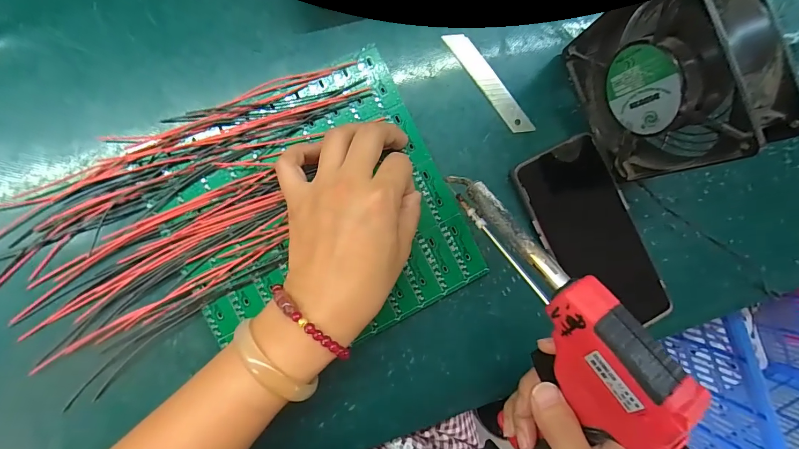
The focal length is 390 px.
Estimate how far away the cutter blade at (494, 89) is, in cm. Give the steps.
Edge pixels: (452, 34), (526, 132)
Actual span ≈ 10.0 cm
Apparent span = √((526 − 452)² + (132 − 34)²) = 123 px
Depth = focal length × actual span / apparent span = 390 × 10.0 / 123 = 31.7 cm
